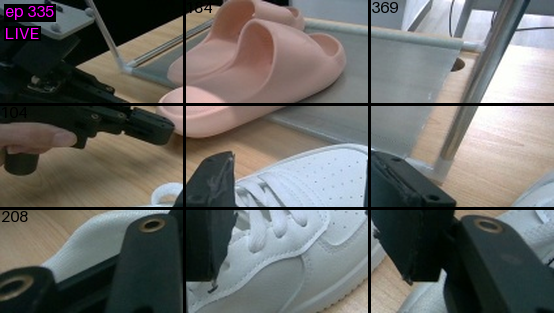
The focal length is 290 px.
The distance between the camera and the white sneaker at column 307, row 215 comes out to 6.1 inches.
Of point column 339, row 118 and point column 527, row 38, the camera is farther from point column 527, row 38.
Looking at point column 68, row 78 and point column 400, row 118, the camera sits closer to point column 68, row 78.
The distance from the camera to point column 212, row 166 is 3.6 inches.
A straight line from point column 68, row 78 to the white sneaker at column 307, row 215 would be 9.3 inches long.
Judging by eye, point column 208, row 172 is 3.4 inches from the camera.
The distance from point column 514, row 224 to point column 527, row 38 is 85.1 inches.
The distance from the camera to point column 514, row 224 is 4.5 inches.
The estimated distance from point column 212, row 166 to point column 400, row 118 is 10.5 inches.
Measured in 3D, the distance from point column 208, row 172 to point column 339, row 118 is 9.9 inches.
